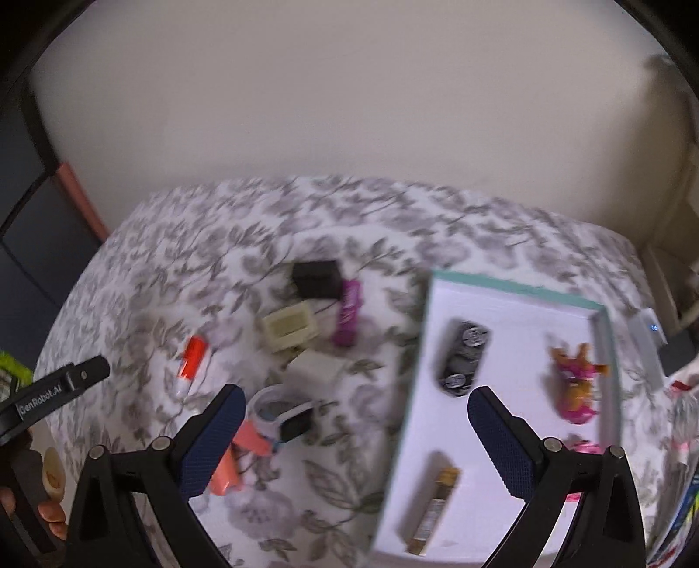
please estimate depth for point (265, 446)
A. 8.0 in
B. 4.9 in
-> A
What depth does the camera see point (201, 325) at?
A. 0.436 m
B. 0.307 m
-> B
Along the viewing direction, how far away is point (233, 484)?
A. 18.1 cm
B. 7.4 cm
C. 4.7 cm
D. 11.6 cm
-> A
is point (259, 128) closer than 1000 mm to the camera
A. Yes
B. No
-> A
